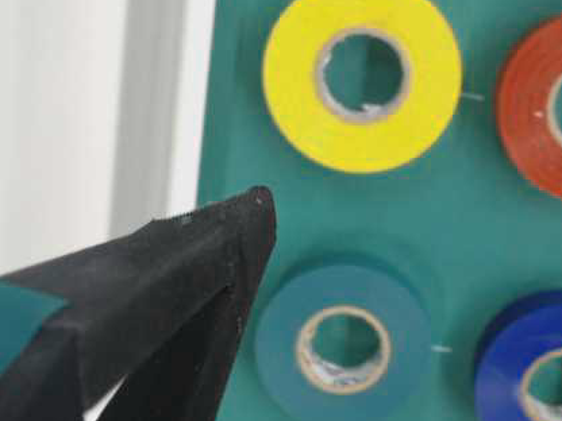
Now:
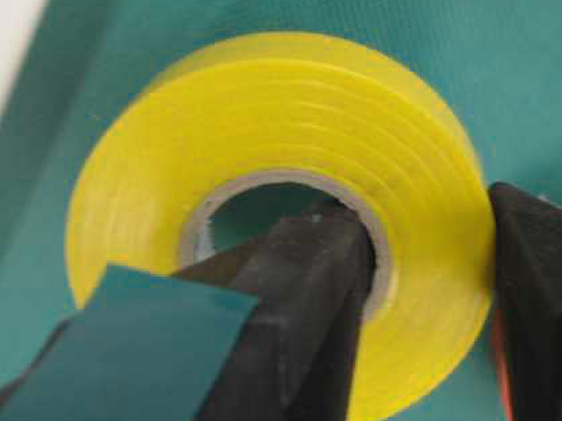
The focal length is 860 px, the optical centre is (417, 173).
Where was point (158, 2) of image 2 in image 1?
[261, 3]
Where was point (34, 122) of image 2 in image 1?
[221, 87]
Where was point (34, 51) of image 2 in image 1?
[211, 50]
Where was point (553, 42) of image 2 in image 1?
out of view
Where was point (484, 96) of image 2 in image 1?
out of view
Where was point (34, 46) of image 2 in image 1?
[211, 47]
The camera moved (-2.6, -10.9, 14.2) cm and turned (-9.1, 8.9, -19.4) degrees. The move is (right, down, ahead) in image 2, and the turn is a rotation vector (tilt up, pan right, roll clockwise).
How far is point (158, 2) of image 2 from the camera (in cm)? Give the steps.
Match in image 1: (261, 3)
Lens distortion: small
With the camera's turn undone = (261, 3) rotated by (9.1, -8.9, 19.4) degrees = (205, -222)
Shift in y = -222 - 2 = -224 px
Pixels from centre = -222 - 173 = -395 px
Depth = (focal length × move down - pixels from centre × move ahead) / shift = (860 × (-10.9) - (-395) × 14.2) / (-224) = (-9374 - (-5609)) / (-224) = -3765 / (-224) = 16.8 cm
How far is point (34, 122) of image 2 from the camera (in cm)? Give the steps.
Match in image 1: (221, 87)
Lens distortion: small
With the camera's turn undone = (221, 87) rotated by (9.1, -8.9, 19.4) degrees = (135, -149)
Shift in y = -149 - 122 = -271 px
Pixels from centre = -149 - 173 = -322 px
Depth = (focal length × move down - pixels from centre × move ahead) / shift = (860 × (-10.9) - (-322) × 14.2) / (-271) = (-9374 - (-4572.4)) / (-271) = -4801.6 / (-271) = 17.7 cm
